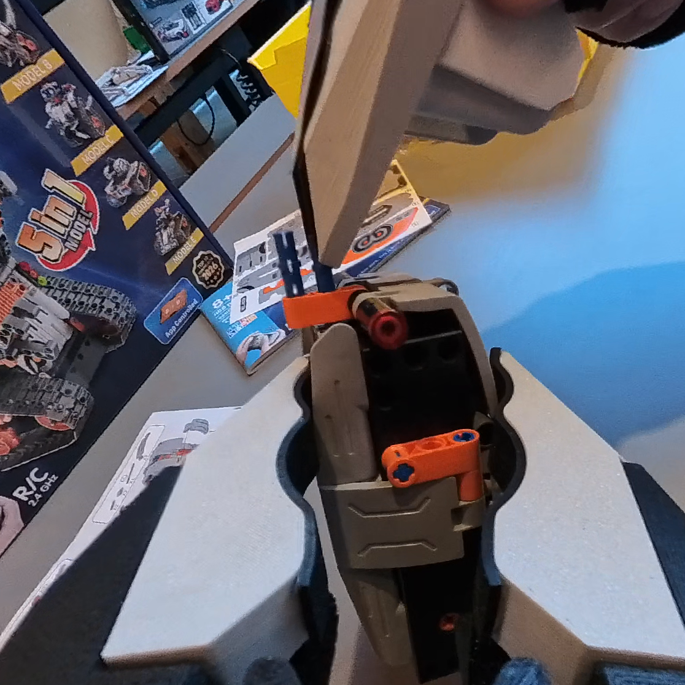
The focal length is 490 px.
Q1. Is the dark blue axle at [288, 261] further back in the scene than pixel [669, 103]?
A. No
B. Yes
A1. A

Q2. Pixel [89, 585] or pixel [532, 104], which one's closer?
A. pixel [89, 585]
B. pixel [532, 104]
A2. A

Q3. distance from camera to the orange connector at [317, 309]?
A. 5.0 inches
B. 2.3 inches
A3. A

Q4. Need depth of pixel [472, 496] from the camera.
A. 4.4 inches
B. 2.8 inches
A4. A

